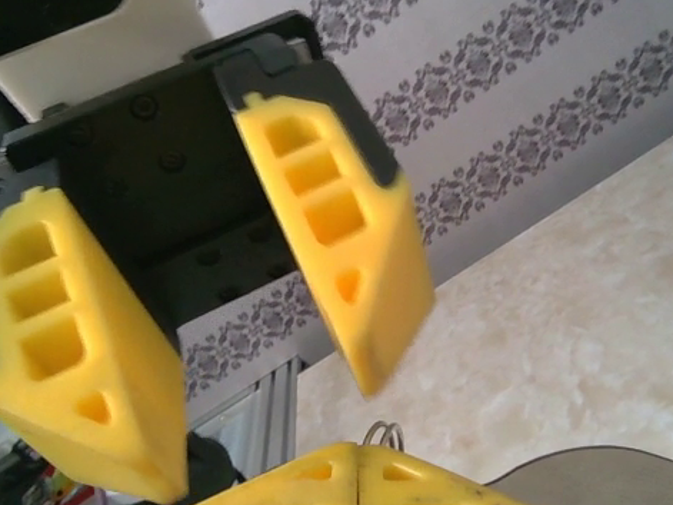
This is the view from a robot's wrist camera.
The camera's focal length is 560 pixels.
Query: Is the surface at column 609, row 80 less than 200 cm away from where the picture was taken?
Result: yes
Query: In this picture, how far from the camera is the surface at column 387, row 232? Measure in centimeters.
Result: 10.2 cm
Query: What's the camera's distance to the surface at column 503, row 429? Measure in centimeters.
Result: 48.0 cm
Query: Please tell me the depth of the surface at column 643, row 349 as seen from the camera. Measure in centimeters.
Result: 45.2 cm
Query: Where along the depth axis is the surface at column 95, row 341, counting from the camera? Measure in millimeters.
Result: 99 mm
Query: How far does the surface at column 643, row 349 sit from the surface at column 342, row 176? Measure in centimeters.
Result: 43.6 cm
